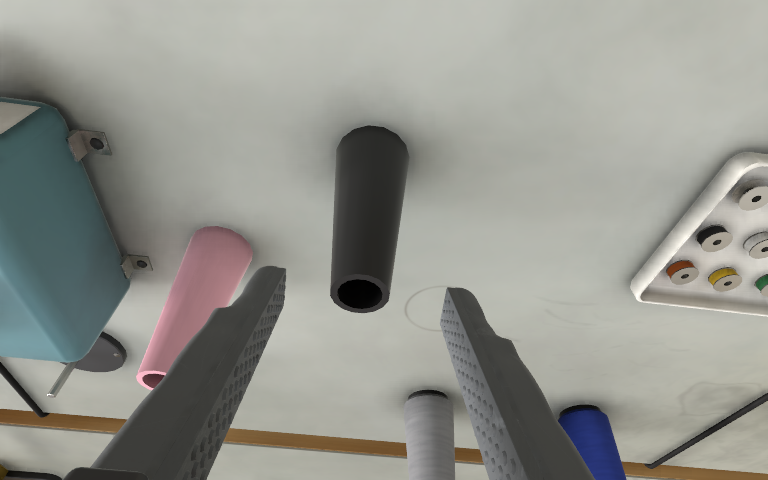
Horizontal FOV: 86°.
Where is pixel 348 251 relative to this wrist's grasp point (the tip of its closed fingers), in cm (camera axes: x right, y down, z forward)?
(-1.0, -1.7, 3.3)

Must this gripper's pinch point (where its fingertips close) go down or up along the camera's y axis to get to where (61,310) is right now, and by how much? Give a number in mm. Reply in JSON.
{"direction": "down", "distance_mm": 26}

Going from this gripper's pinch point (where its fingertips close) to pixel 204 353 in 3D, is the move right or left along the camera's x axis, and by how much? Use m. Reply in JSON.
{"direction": "left", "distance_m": 0.037}

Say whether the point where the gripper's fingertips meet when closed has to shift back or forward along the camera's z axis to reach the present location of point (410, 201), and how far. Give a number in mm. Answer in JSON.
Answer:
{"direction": "forward", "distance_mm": 147}

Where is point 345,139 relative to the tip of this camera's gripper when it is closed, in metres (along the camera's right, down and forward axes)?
(-0.018, -0.089, 0.107)

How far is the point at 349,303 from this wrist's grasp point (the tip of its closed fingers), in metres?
0.042

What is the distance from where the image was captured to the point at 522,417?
3.75 inches

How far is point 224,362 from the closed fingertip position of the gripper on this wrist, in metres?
0.073

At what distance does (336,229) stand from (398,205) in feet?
0.134

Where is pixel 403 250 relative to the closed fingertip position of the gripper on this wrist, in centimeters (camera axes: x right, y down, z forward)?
(2.4, -1.4, 18.2)

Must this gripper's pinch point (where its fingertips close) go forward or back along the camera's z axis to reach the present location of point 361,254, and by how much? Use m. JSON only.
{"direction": "forward", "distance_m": 0.031}

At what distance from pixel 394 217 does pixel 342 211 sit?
2.9 cm

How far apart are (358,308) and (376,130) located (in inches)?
4.85

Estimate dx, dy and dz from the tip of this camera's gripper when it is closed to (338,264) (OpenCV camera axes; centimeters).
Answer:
(-1.4, -1.1, 3.2)

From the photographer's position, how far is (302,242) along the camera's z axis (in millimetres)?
346

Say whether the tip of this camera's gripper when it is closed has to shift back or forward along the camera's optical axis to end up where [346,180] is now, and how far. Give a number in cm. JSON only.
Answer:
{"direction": "forward", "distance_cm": 7.4}

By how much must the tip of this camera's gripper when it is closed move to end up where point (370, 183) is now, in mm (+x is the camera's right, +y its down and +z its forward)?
(0, -55, 66)

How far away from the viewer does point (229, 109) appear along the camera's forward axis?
0.879ft

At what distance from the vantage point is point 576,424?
0.502 m

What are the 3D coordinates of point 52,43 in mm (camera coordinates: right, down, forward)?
(-195, -116, 243)
